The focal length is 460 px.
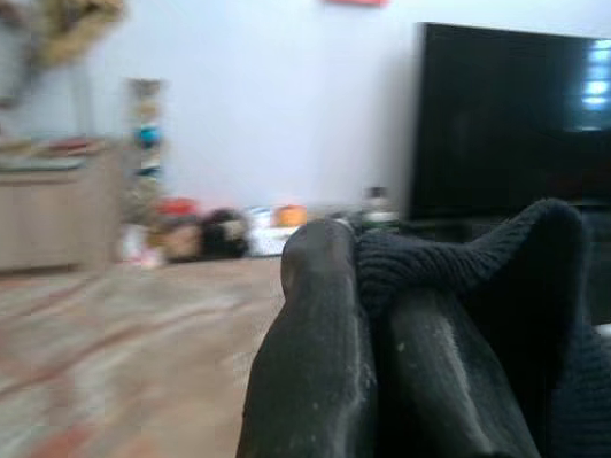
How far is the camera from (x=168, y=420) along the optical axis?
1.198 feet

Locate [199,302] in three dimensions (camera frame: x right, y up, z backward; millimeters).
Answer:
(-128, -89, -565)

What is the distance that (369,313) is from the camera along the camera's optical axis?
6.5 centimetres

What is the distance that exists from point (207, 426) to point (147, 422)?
46mm

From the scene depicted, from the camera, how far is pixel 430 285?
2.67 inches

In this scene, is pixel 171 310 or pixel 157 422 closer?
pixel 157 422

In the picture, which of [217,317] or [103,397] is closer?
[103,397]

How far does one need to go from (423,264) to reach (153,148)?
126.8cm

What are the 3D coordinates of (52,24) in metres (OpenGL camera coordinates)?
(-0.580, 0.470, -1.068)

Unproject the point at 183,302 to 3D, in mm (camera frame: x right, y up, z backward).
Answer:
(-147, -89, -563)

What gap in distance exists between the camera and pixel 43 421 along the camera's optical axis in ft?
1.175

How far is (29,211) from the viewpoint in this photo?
0.824 m

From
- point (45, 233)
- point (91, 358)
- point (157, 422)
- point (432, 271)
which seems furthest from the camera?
point (45, 233)

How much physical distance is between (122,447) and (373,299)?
0.337m

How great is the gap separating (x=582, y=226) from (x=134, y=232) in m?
1.049

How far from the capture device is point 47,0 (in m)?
1.052

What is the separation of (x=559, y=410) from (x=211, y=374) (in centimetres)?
38.3

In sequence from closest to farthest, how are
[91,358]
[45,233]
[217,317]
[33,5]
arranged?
[91,358] < [217,317] < [45,233] < [33,5]

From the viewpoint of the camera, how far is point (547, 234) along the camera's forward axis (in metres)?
0.078

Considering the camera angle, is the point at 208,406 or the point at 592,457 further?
the point at 208,406

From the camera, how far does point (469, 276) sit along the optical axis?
70 millimetres

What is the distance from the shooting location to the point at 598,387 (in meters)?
0.081

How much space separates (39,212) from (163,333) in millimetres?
483
